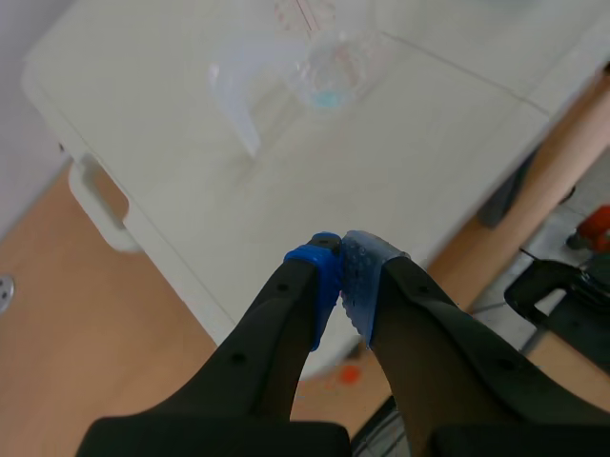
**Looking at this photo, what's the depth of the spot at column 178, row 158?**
approx. 0.332 m

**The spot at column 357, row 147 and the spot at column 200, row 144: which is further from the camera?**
the spot at column 200, row 144

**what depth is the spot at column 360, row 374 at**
approx. 0.448 m

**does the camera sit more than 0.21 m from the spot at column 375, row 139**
yes

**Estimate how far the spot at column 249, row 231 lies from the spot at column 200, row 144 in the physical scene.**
approx. 0.102 m

